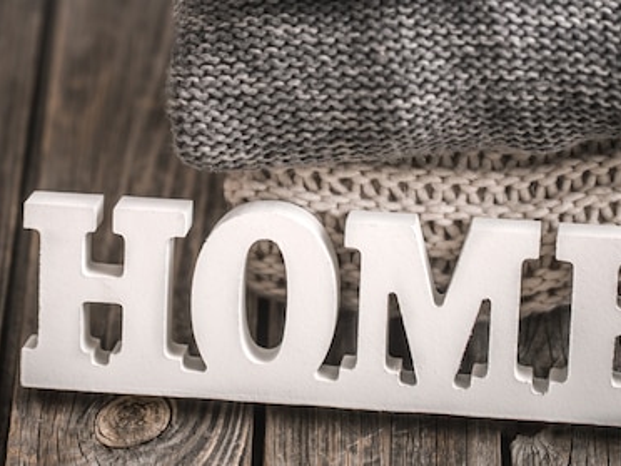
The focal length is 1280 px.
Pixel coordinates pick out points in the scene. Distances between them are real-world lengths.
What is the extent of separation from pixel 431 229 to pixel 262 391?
0.43 ft

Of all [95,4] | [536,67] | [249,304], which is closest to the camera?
[536,67]

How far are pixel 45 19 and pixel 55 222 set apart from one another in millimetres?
336

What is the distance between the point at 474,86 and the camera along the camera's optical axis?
652 millimetres

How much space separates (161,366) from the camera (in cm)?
71

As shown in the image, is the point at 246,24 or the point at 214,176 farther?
the point at 214,176

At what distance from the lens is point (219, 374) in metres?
0.71

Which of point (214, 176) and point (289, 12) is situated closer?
point (289, 12)

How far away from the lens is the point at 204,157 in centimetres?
67

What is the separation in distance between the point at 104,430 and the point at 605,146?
1.05ft

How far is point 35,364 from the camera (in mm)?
717

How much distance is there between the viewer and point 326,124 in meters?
0.67

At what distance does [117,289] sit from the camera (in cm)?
70

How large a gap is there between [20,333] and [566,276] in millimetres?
329

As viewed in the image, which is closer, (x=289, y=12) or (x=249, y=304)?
(x=289, y=12)

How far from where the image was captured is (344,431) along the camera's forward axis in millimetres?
719

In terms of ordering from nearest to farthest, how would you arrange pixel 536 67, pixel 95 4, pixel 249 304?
pixel 536 67 < pixel 249 304 < pixel 95 4

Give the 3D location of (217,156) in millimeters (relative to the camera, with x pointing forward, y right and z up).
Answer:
(674, -49, 41)

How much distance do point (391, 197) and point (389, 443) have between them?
14cm

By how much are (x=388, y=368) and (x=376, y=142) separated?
0.13m

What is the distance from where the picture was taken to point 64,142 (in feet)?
2.94

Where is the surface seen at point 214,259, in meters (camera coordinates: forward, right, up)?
(0.69, -0.05, -0.01)

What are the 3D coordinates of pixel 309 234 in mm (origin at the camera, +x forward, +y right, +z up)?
(685, 0, -1)
